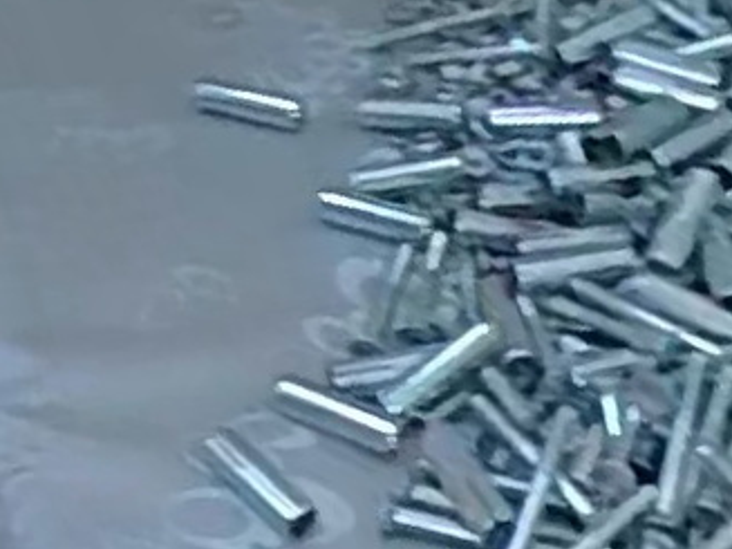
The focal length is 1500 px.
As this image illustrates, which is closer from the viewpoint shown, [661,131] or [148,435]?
[148,435]

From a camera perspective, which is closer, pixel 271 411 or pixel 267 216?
pixel 271 411

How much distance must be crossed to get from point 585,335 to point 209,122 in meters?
0.166

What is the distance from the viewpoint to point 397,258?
0.493m

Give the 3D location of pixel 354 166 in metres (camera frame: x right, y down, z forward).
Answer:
(-0.004, -0.038, 0.528)

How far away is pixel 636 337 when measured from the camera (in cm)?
44.9

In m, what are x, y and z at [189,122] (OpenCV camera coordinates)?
(-0.064, -0.055, 0.543)

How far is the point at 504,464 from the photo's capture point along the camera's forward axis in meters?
0.429

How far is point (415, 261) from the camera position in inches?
19.35

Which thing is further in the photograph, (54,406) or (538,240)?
(538,240)

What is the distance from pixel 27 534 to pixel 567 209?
0.202 meters

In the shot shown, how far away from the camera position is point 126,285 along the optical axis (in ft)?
1.571

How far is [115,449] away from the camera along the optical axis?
1.410 feet

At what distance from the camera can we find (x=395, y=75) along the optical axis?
0.574 meters

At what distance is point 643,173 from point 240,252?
0.137m

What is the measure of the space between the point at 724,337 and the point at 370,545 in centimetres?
12.2

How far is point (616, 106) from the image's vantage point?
0.532 meters

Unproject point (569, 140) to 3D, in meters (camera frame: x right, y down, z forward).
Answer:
(0.070, -0.046, 0.511)

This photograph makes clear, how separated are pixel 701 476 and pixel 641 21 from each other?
21.3 centimetres

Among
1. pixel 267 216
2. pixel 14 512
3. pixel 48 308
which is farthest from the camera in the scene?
pixel 267 216

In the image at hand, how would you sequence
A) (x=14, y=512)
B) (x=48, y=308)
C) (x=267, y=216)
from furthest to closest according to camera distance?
(x=267, y=216), (x=48, y=308), (x=14, y=512)

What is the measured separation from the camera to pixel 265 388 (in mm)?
449

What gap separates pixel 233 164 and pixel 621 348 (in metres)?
0.161
